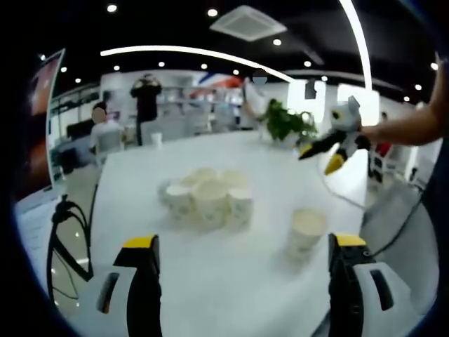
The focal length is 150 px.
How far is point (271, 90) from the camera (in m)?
5.592
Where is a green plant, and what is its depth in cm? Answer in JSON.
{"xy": [283, 122], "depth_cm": 85.1}
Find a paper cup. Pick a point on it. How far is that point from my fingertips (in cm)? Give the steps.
Where the fingertips would meet: at (235, 230), depth ≈ 12.4 cm
Paper cup: at (209, 194), depth ≈ 28.3 cm
Forward = object depth − fingertip depth = 28.3 − 12.4 = 15.9 cm
Right of the fingertips ≈ -5.3 cm
Down from the fingertips ≈ -0.8 cm
Straight-line distance = √(forward² + right² + down²) = √(15.9² + (-5.3)² + (-0.8)²) = 16.8 cm
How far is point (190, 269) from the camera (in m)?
0.207
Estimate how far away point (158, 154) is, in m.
0.739
